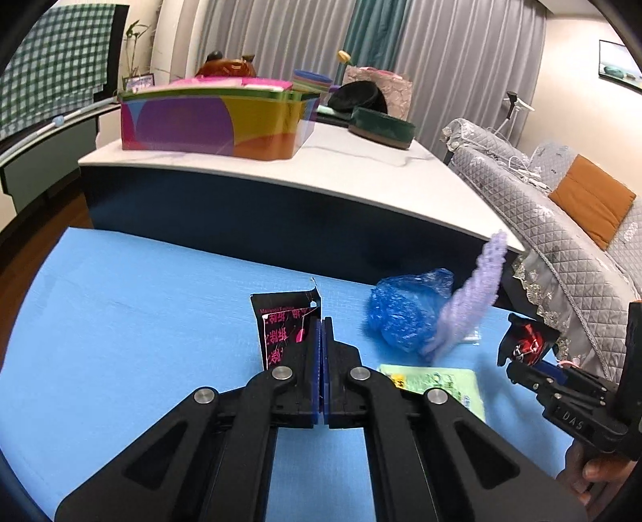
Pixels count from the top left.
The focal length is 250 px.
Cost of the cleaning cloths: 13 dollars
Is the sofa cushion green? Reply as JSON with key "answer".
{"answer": "no"}
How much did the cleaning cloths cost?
The cleaning cloths cost 13 dollars.
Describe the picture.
Black grippers reach over a blue surface with wrappers and crumpled plastic on it, in a living room with a grey quilted sofa and a white-topped counter.
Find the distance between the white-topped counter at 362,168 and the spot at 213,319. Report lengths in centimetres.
22.9 cm
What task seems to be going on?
Grippers seem to be picking up bits of packaging from a table.
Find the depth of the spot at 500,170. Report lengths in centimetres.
90.6 cm
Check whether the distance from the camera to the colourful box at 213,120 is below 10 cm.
no
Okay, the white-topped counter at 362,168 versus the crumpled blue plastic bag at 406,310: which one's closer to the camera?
the crumpled blue plastic bag
